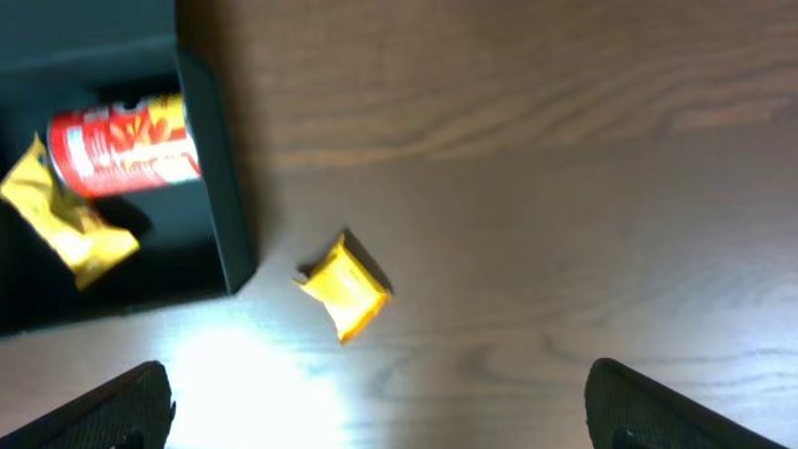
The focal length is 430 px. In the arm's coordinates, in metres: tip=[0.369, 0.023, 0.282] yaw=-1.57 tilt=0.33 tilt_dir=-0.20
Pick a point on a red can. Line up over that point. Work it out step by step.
Red can: at (120, 149)
Where the gripper would land: (352, 238)
Offset right in the image ≈ -0.164 m
Offset up in the image ≈ 0.073 m
Image right, in the arm's axes = (cos(yaw), sin(yaw)) = (cos(-1.57), sin(-1.57)) = (0.001, -1.000)
Image up, in the arm's axes = (-sin(yaw), cos(yaw)) = (1.000, 0.001)
Move = offset right × image right + offset up × image up = -0.164 × (0.001, -1.000) + 0.073 × (1.000, 0.001) = (0.073, 0.164) m
New position = tip + move = (0.369, 0.023) + (0.073, 0.164) = (0.442, 0.187) m
Length of the move = √(0.073² + 0.164²) = 0.180 m
Lined up before the move (within 0.02 m)? 0.180 ≥ 0.02, so no
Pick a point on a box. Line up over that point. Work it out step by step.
Box: at (53, 57)
Where the gripper would land: (352, 238)
Offset right in the image ≈ -0.199 m
Offset up in the image ≈ 0.132 m
Image right, in the arm's axes = (cos(yaw), sin(yaw)) = (cos(-1.57), sin(-1.57)) = (0.001, -1.000)
Image up, in the arm's axes = (-sin(yaw), cos(yaw)) = (1.000, 0.001)
Move = offset right × image right + offset up × image up = -0.199 × (0.001, -1.000) + 0.132 × (1.000, 0.001) = (0.132, 0.199) m
New position = tip + move = (0.369, 0.023) + (0.132, 0.199) = (0.501, 0.222) m
Length of the move = √(0.132² + 0.199²) = 0.239 m
Lined up before the move (within 0.02 m)? 0.239 ≥ 0.02, so no
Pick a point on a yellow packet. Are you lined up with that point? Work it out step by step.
Yellow packet: at (91, 244)
Where the gripper would land: (352, 238)
Offset right in the image ≈ -0.208 m
Offset up in the image ≈ 0.001 m
Image right, in the arm's axes = (cos(yaw), sin(yaw)) = (cos(-1.57), sin(-1.57)) = (0.001, -1.000)
Image up, in the arm's axes = (-sin(yaw), cos(yaw)) = (1.000, 0.001)
Move = offset right × image right + offset up × image up = -0.208 × (0.001, -1.000) + 0.001 × (1.000, 0.001) = (0.001, 0.208) m
New position = tip + move = (0.369, 0.023) + (0.001, 0.208) = (0.370, 0.231) m
Length of the move = √(0.001² + 0.208²) = 0.208 m
Lined up (within 0.02 m)? 0.208 ≥ 0.02, so no
